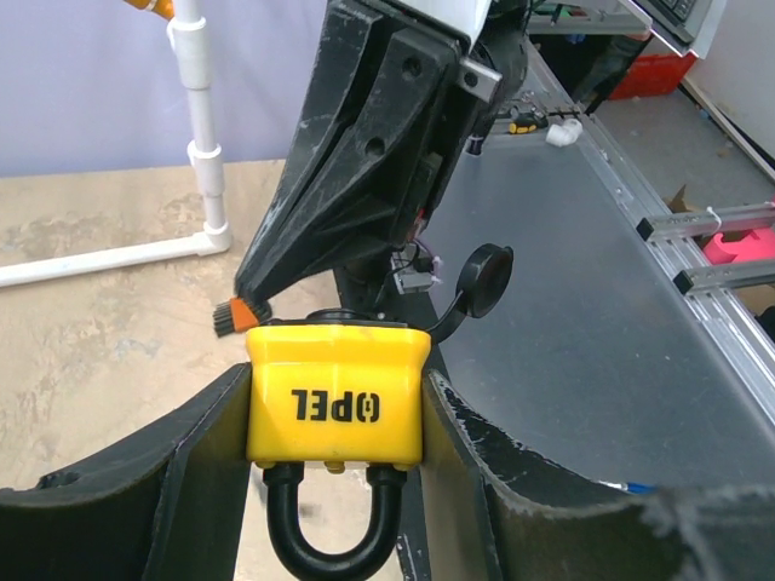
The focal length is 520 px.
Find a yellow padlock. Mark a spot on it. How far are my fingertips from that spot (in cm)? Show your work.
Where the fingertips would meet: pixel (337, 380), depth ≈ 14.8 cm
Yellow padlock: pixel (337, 369), depth ≈ 12.6 cm
Ahead = object depth - fingertip depth = 12.6 - 14.8 = -2.2 cm
Right of the fingertips ≈ 0.1 cm
Down from the fingertips ≈ -0.6 cm
Total distance = sqrt(ahead^2 + right^2 + down^2) = sqrt((-2.2)^2 + 0.1^2 + (-0.6)^2) = 2.3 cm
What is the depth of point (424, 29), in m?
0.196
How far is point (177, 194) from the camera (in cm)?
82.0
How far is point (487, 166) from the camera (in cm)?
91.1
